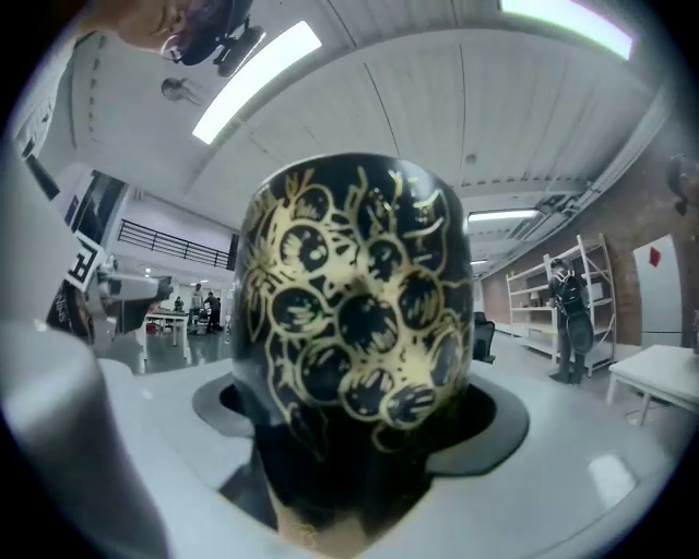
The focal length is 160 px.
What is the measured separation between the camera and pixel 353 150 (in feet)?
4.86

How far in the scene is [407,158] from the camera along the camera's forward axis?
1.57m
